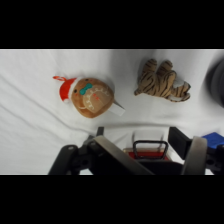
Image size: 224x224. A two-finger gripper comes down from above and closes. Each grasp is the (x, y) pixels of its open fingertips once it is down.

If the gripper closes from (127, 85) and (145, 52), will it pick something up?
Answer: No

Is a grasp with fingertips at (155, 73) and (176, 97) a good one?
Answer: No

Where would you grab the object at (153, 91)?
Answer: [[158, 100], [173, 68]]

